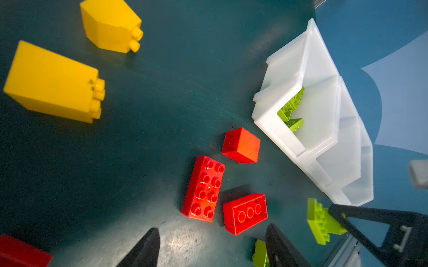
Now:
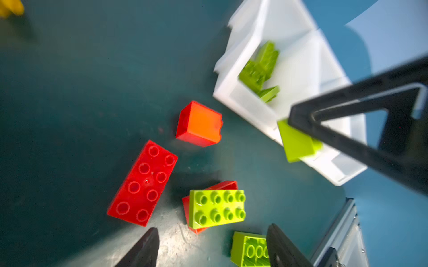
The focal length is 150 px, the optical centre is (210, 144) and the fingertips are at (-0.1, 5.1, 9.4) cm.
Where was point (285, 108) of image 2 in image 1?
[308, 139]
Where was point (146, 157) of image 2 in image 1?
[206, 169]
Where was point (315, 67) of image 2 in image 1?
[336, 108]
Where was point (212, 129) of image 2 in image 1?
[253, 151]
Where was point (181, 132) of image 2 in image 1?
[228, 150]
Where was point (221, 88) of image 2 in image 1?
[262, 119]
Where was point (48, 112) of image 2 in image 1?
[143, 124]
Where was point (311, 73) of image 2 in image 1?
[332, 112]
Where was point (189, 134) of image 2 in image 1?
[237, 153]
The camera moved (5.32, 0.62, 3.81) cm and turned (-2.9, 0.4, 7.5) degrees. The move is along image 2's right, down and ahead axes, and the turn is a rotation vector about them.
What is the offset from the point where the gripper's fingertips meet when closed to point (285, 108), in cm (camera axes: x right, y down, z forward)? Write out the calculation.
Same point in image 1: (308, 139)
Lens distortion: small
Without the rotation = (308, 139) rotated by (2.9, -0.4, -7.5) degrees = (305, 119)
Shift in x = 305 - 285 = 20 px
Pixels from centre = 305 - 210 = 95 px
Depth = (focal length · move right - pixels from centre · move ahead) / shift = (150 · 5.32 - 95 · 3.81) / 20 = (798 - 361.95) / 20 = 436.05 / 20 = 21.8 cm
Right of the camera ≈ 10.9 cm
Down from the camera ≈ -4.9 cm
From the fingertips = (right, down, depth) - fingertips = (10.9, -4.9, 21.8) - (-0.1, 5.1, 9.4) = (11.0, -10.0, 12.4) cm
Between the fingers? no
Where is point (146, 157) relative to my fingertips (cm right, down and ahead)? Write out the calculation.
Same point in image 1: (206, 169)
Lens distortion: small
Without the rotation = (206, 169) rotated by (2.9, -0.4, -7.5) degrees = (208, 162)
Shift in x = 208 - 146 = 62 px
Pixels from centre = 208 - 210 = -2 px
Depth = (focal length · move right - pixels from centre · move ahead) / shift = (150 · 5.32 - (-2) · 3.81) / 62 = (798 - (-7.62)) / 62 = 805.62 / 62 = 13.0 cm
Right of the camera = (x - centre x) · depth / focal length = (146 - 210) · 13.0 / 150 = -5.5 cm
Down from the camera = (y - centre y) · depth / focal length = (157 - 144) · 13.0 / 150 = 1.1 cm
From the fingertips = (right, down, depth) - fingertips = (-5.5, 1.1, 13.0) - (-0.1, 5.1, 9.4) = (-5.4, -4.0, 3.6) cm
Between the fingers? no
